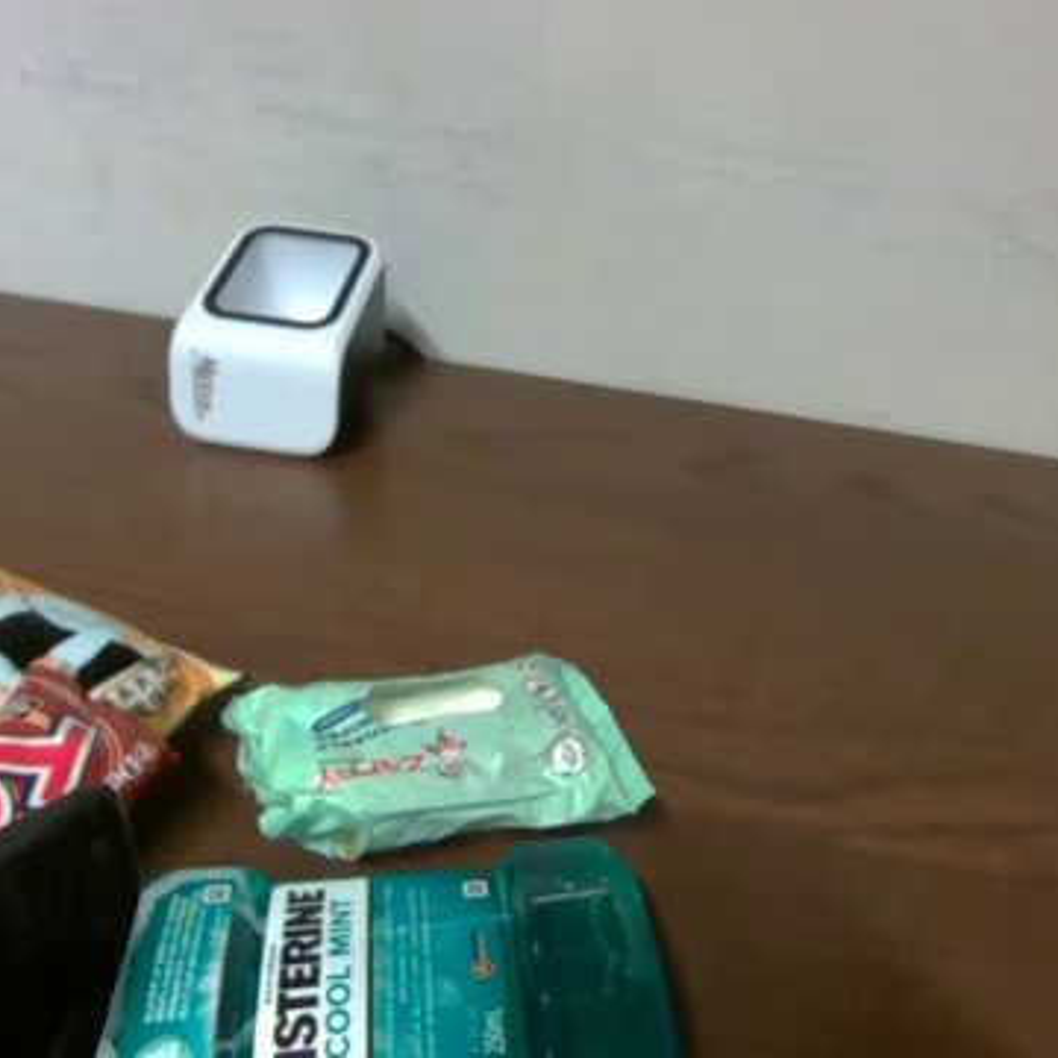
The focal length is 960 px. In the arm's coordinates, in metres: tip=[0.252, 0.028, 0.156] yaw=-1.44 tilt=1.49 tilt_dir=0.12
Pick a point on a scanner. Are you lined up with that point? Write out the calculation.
Scanner: pixel (280, 336)
Going straight down, the gripper lands: below the picture
Offset right in the picture ≈ -0.149 m
Offset up in the picture ≈ 0.380 m
Picture right, in the arm's axes = (cos(yaw), sin(yaw)) = (cos(-1.44), sin(-1.44)) = (0.130, -0.991)
Picture up, in the arm's axes = (-sin(yaw), cos(yaw)) = (0.991, 0.130)
Move = offset right × picture right + offset up × picture up = -0.149 × (0.130, -0.991) + 0.380 × (0.991, 0.130) = (0.357, 0.197) m
Target = tip + move = (0.252, 0.028) + (0.357, 0.197) = (0.609, 0.225) m
Distance to move = √(0.357² + 0.197²) = 0.408 m
Lined up (within 0.02 m)? 0.408 ≥ 0.02, so no
